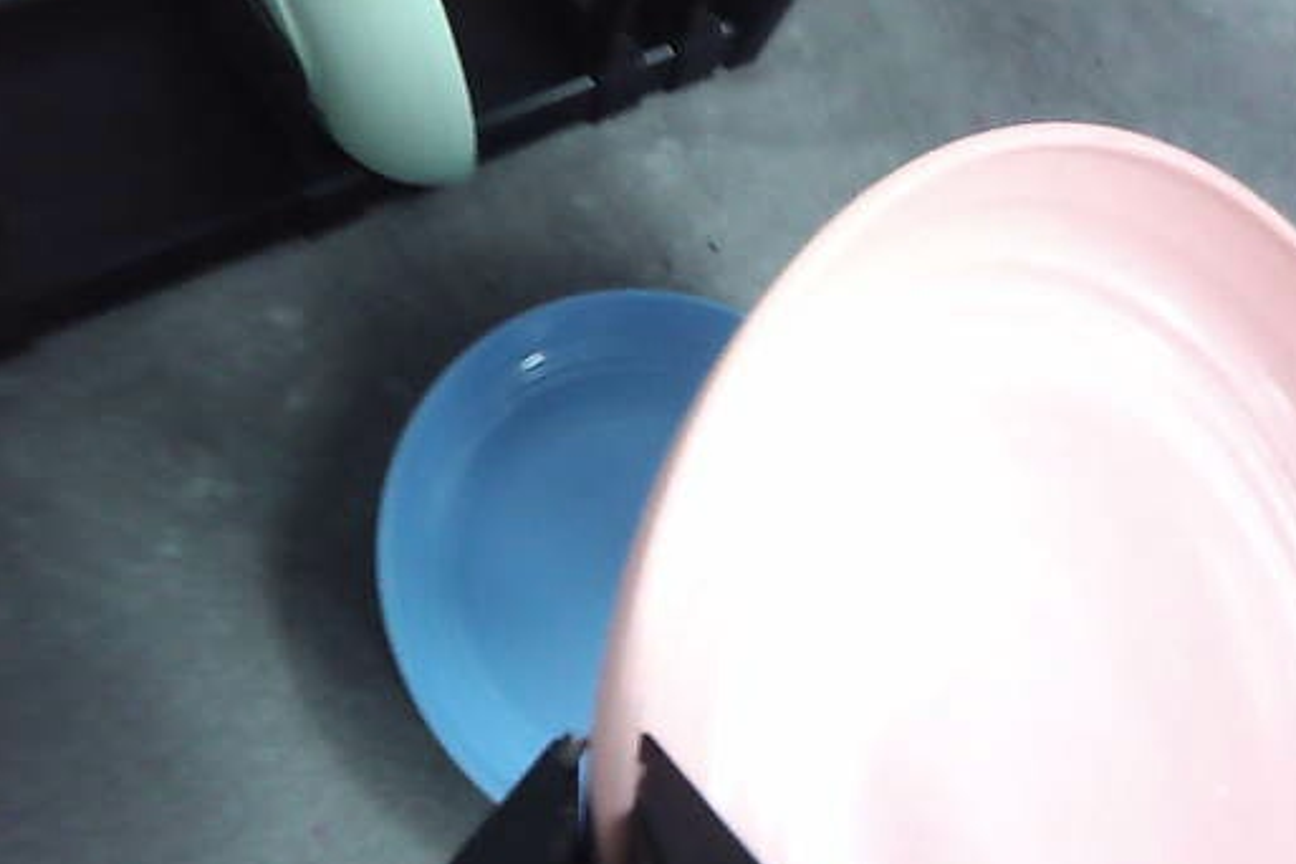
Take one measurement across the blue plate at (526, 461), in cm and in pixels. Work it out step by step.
Real size ≈ 16.3 cm
Edges: (437, 736), (601, 293)
Size in pixels = √((601 - 437)² + (736 - 293)²) = 472 px
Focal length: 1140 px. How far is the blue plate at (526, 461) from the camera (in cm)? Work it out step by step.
Distance = focal length · real size / size in pixels = 1140 · 16.3 / 472 = 39.4 cm
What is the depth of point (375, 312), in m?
0.409
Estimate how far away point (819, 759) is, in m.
0.152
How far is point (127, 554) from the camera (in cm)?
35.7
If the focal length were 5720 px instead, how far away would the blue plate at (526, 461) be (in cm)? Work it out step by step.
Distance = focal length · real size / size in pixels = 5720 · 16.3 / 472 = 197.5 cm
